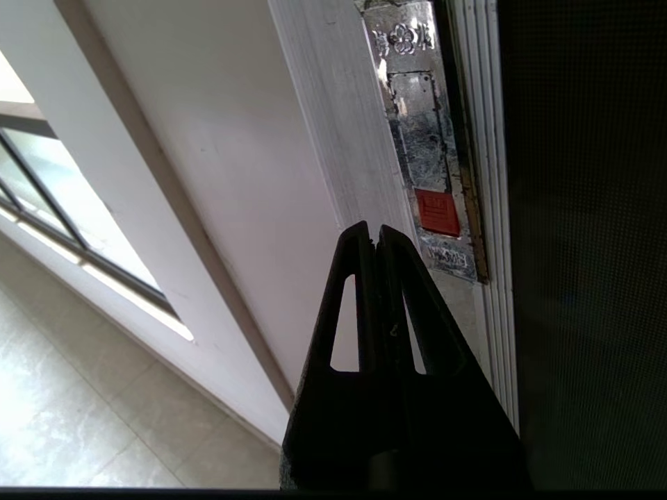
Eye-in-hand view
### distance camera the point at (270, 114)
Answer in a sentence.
I'd estimate 55 cm.

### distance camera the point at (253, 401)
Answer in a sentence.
I'd estimate 137 cm.

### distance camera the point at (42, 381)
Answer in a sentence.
I'd estimate 228 cm.

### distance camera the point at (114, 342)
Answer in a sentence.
I'd estimate 236 cm.

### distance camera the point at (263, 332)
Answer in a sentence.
I'd estimate 104 cm.

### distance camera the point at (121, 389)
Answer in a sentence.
I'd estimate 211 cm.

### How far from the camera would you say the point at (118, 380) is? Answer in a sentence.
The camera is 216 cm from the point at (118, 380).

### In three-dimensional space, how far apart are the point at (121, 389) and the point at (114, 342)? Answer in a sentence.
It comes to 34 cm.

